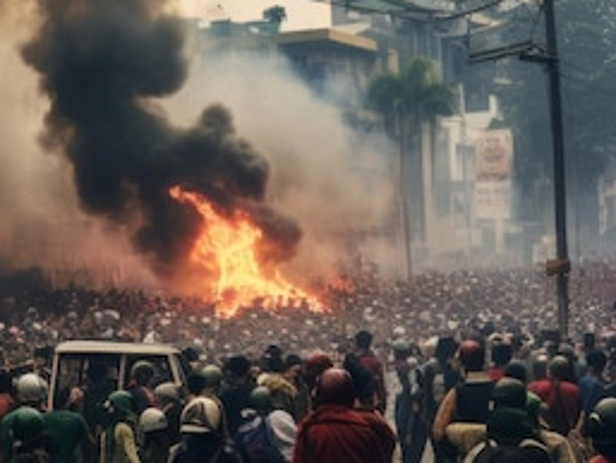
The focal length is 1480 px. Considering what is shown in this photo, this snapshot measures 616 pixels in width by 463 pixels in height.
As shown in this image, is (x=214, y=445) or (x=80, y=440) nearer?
(x=214, y=445)

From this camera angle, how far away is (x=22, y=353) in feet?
90.0

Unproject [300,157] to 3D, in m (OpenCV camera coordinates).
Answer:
(-0.35, -3.45, 68.74)

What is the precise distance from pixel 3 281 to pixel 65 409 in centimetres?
3431

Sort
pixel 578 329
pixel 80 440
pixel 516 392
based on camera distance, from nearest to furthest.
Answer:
pixel 516 392, pixel 80 440, pixel 578 329

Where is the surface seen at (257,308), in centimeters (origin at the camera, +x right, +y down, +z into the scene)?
(-129, 197, 3782)

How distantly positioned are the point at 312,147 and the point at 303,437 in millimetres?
60736

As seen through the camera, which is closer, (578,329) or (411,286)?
(578,329)

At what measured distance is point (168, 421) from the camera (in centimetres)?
1199

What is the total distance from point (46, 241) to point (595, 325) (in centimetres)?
2139

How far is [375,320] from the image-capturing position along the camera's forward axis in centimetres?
3578

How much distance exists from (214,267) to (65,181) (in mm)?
8415

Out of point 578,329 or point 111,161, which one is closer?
point 578,329

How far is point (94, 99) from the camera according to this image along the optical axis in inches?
1649

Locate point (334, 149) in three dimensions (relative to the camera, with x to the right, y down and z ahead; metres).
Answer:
(1.25, -3.90, 71.01)

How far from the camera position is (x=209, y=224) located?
43.7m

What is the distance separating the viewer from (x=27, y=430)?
925 cm

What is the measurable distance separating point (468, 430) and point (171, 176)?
32.9 metres

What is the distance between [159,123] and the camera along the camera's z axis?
43.0 m

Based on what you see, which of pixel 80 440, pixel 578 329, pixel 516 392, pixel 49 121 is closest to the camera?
pixel 516 392

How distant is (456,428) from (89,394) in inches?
222

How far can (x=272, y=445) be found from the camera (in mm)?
12469

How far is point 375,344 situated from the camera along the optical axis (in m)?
34.0
